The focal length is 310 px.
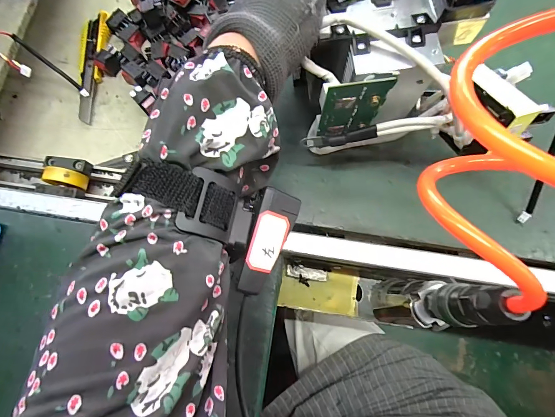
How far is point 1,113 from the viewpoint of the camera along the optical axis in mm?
465

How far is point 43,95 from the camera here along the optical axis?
0.465 metres

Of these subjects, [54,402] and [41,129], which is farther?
[41,129]

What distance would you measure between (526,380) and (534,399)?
5.0 centimetres

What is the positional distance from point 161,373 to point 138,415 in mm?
17

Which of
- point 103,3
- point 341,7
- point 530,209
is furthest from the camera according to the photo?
point 103,3

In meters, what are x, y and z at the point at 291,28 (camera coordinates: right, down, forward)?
(0.008, -0.108, 0.186)

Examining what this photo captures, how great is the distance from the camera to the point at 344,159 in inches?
13.11

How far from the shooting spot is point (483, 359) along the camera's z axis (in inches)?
38.23

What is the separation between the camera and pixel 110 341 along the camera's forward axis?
0.434 ft

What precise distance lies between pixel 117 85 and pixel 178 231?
42.9cm

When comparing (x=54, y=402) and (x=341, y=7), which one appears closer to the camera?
(x=54, y=402)

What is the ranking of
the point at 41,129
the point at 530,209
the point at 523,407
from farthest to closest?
the point at 523,407
the point at 41,129
the point at 530,209

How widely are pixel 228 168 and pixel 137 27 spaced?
0.437 metres

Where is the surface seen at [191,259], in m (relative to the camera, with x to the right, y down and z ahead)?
(-0.042, 0.025, 0.155)

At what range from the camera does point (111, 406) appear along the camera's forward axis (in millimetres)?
128

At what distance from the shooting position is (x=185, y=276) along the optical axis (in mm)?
152

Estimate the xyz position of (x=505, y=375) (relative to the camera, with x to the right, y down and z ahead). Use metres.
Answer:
(0.686, 0.503, 0.963)

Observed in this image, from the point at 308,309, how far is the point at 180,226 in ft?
0.839

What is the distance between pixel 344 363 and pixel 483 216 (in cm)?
28.2

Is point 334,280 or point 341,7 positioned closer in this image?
point 341,7

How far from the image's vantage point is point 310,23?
19.2 cm

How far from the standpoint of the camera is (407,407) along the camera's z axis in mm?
407
